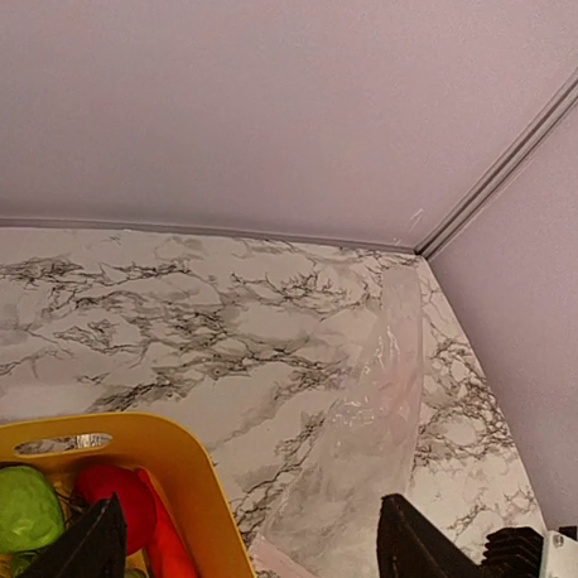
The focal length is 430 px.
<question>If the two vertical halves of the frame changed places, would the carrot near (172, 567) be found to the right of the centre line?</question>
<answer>yes</answer>
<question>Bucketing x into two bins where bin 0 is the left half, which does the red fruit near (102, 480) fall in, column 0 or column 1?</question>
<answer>column 0</answer>
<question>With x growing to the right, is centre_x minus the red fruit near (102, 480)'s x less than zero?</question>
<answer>no</answer>
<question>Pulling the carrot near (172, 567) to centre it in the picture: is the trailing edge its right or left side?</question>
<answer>left</answer>
